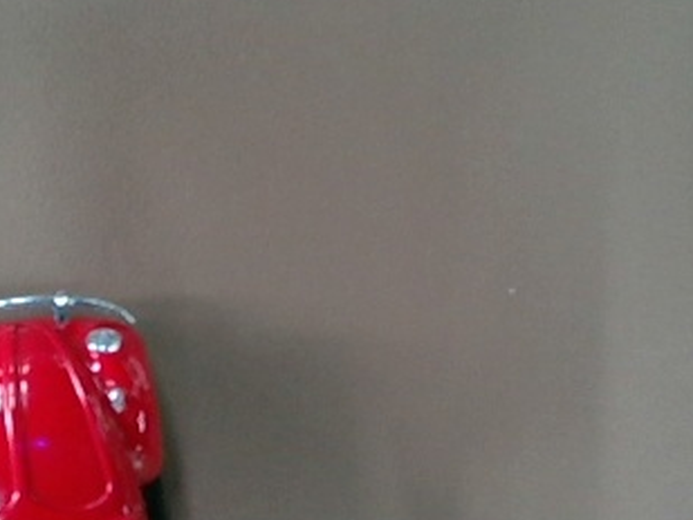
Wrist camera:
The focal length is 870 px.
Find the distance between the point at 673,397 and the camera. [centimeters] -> 18.5 cm
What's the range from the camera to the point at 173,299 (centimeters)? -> 15.7 cm
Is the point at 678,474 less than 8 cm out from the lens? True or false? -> false
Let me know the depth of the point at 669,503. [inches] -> 7.2 in
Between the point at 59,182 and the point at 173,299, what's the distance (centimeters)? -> 2.9 cm
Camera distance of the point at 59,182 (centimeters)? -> 15.2 cm
